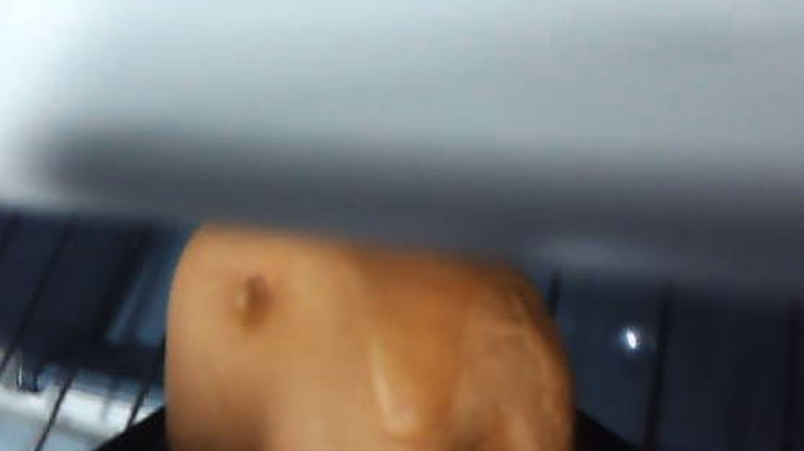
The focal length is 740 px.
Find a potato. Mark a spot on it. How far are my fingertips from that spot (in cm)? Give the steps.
Where the fingertips would meet: at (378, 414), depth ~ 13.4 cm
Potato: at (371, 417), depth ~ 8.5 cm
Ahead = object depth - fingertip depth = 8.5 - 13.4 = -4.9 cm
Right of the fingertips ~ -0.1 cm
Down from the fingertips ~ -0.9 cm
Total distance = sqrt(ahead**2 + right**2 + down**2) = sqrt((-4.9)**2 + (-0.1)**2 + (-0.9)**2) = 5.0 cm
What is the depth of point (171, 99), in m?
0.091
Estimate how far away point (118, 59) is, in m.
0.087
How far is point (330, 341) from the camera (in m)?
0.088
